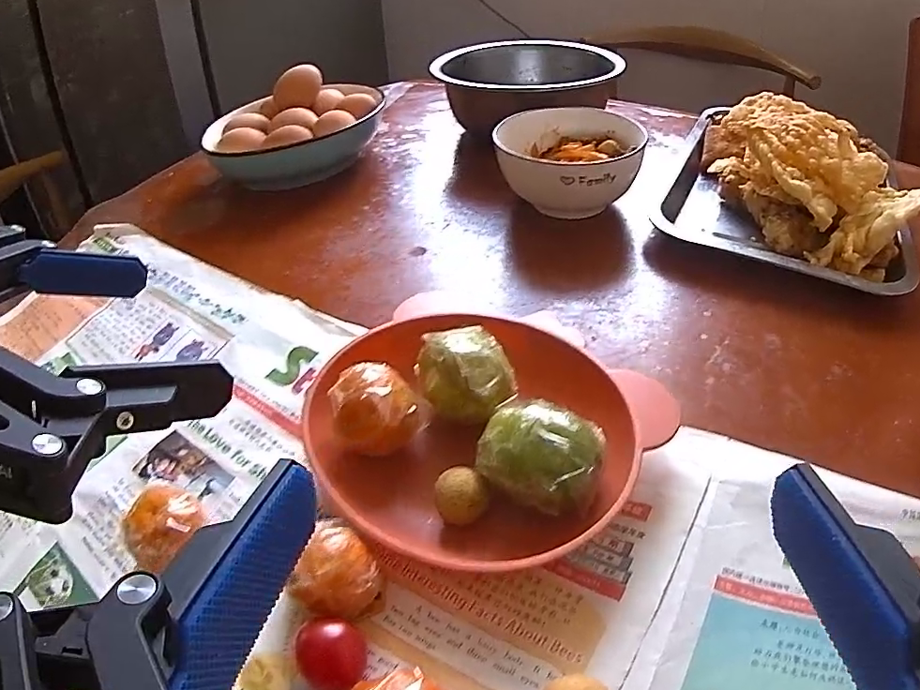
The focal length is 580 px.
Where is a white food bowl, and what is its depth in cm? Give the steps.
Location: (562, 189)
Opposite edges: (499, 163), (641, 163)
Apparent size = 641 - 499 = 142 px
Real size ~ 10.0 cm
Distance from the camera = focal length * real size / apparent size = 580 * 10.0 / 142 = 40.8 cm
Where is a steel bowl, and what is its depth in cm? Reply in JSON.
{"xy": [479, 100], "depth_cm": 47.9}
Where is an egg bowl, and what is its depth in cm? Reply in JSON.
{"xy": [280, 168], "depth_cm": 44.6}
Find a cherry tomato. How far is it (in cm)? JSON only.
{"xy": [327, 646], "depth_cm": 16.7}
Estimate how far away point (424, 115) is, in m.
0.61
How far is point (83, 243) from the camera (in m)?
0.40
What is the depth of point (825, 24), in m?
0.97
